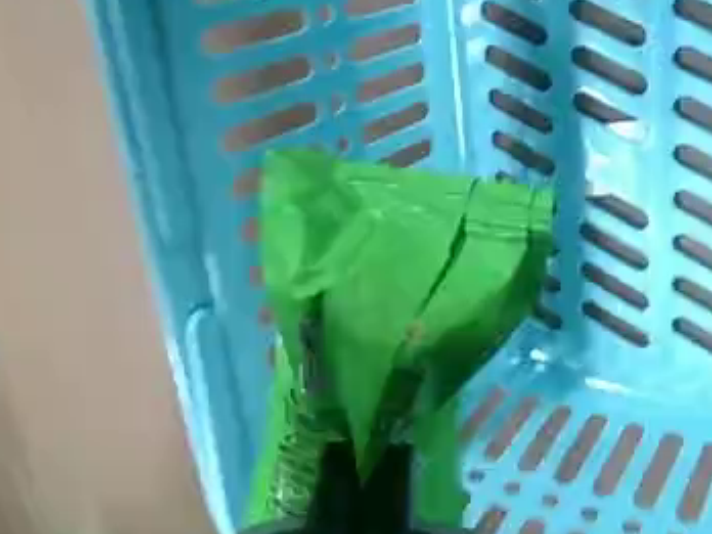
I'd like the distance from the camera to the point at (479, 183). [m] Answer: 0.154 m or so.
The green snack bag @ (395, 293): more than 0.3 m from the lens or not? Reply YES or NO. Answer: NO.
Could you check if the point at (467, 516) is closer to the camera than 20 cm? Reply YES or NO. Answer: NO.
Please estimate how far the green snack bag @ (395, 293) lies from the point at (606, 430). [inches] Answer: They're about 11.1 in apart.
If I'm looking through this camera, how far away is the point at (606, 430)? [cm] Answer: Looks like 39.2 cm.
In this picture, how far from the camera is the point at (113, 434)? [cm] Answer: Roughly 81.1 cm.
